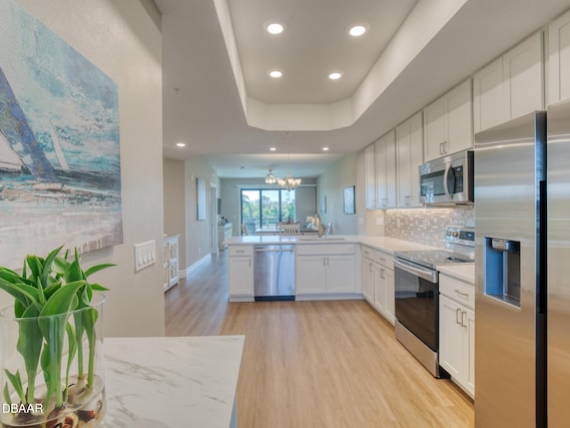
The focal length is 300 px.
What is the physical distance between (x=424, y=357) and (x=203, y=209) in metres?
5.90

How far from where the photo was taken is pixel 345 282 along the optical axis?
168 inches

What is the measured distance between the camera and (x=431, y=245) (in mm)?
3375

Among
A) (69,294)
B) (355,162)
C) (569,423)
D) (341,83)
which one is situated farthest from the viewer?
(355,162)

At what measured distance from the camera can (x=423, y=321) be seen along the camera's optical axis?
2.49 metres

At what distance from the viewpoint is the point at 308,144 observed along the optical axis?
4773 mm

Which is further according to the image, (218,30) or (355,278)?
(355,278)

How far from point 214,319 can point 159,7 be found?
3.15m

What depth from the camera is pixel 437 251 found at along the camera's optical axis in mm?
2956

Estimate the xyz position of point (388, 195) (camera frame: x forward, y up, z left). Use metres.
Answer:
(4.04, 0.24, -1.39)

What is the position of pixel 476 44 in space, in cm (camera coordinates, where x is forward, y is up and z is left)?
(194, 109, -124)

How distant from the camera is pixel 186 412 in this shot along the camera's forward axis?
0.67m

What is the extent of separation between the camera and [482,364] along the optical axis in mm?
1683

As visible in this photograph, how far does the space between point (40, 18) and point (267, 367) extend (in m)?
2.55

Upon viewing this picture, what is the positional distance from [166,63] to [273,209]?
9.81 meters

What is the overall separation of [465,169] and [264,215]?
9.79m

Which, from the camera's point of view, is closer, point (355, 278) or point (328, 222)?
point (355, 278)

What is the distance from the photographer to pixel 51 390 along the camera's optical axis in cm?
53

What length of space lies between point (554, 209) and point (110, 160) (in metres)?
1.80

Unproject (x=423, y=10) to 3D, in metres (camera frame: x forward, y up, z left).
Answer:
(1.96, 1.33, -0.90)

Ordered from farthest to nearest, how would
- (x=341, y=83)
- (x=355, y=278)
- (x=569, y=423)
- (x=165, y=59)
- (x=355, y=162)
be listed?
(x=355, y=162), (x=355, y=278), (x=341, y=83), (x=165, y=59), (x=569, y=423)

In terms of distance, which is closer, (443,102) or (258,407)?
(258,407)

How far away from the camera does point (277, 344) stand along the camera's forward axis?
2.94 m
